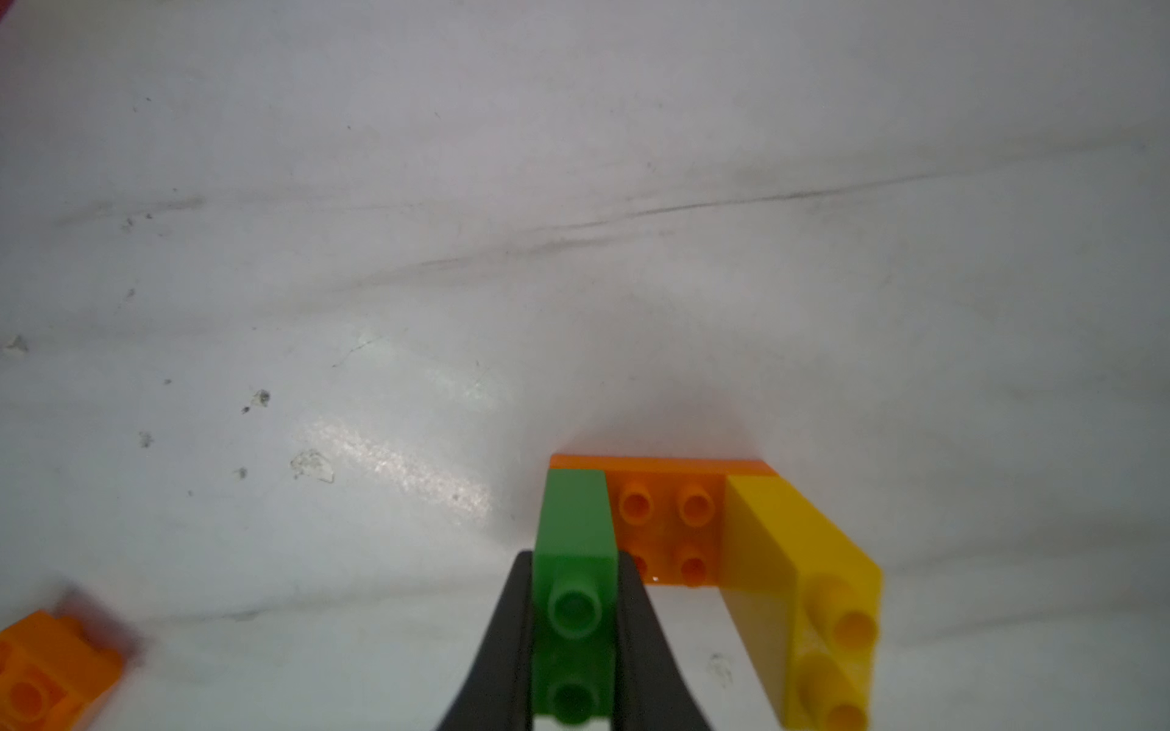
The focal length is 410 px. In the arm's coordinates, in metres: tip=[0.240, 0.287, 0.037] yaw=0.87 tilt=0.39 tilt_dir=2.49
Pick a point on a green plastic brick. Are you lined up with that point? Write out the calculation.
Green plastic brick: pixel (574, 557)
Spot straight below the gripper: (574, 583)
Offset right in the picture ≈ 0.001 m
Offset up in the picture ≈ 0.018 m
Picture right, in the arm's axes = (cos(yaw), sin(yaw)) = (cos(0.87), sin(0.87)) = (0.645, 0.764)
Picture up, in the arm's axes = (-sin(yaw), cos(yaw)) = (-0.764, 0.645)
Move = offset right × picture right + offset up × picture up = 0.001 × (0.645, 0.764) + 0.018 × (-0.764, 0.645) = (-0.013, 0.012) m
Goal = tip + move = (0.240, 0.287) + (-0.013, 0.012) = (0.227, 0.299) m
Distance to move = √((-0.013)² + 0.012²) = 0.018 m
Lined up (within 0.02 m)? 0.018 < 0.02, so yes
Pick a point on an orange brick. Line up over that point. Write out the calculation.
Orange brick: pixel (664, 493)
Spot straight below the gripper: (574, 583)
Offset right in the picture ≈ 0.023 m
Offset up in the picture ≈ 0.016 m
Picture right, in the arm's axes = (cos(yaw), sin(yaw)) = (cos(0.87), sin(0.87)) = (0.645, 0.764)
Picture up, in the arm's axes = (-sin(yaw), cos(yaw)) = (-0.764, 0.645)
Move = offset right × picture right + offset up × picture up = 0.023 × (0.645, 0.764) + 0.016 × (-0.764, 0.645) = (0.003, 0.028) m
Goal = tip + move = (0.240, 0.287) + (0.003, 0.028) = (0.243, 0.315) m
Distance to move = √(0.003² + 0.028²) = 0.028 m
Lined up before the move (within 0.02 m)? 0.028 ≥ 0.02, so no
